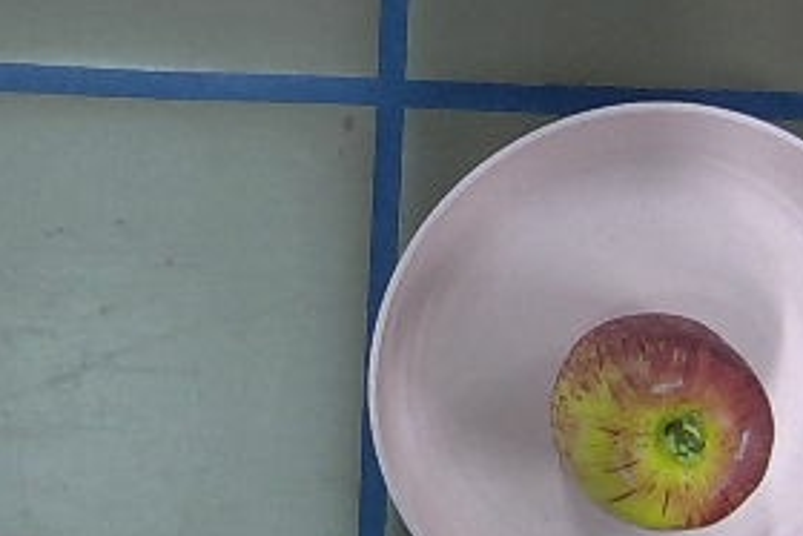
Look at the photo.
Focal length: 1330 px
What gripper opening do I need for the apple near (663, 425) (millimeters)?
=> To grasp the apple near (663, 425), the gripper must open about 73 mm.
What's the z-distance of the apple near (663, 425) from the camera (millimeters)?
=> The picture puts the apple near (663, 425) at a depth of 420 mm.
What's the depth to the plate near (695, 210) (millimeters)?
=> The distance from the camera to the plate near (695, 210) is 481 mm.
